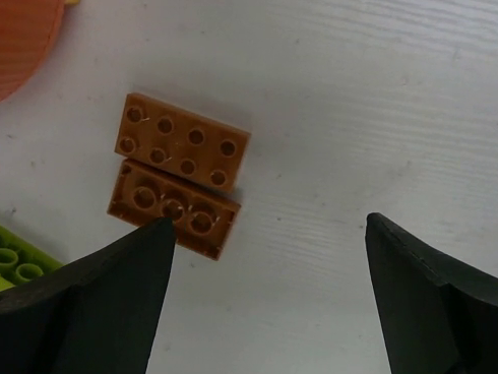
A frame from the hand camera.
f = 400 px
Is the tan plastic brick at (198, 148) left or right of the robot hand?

Left.

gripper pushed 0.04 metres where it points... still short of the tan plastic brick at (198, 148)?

Yes.

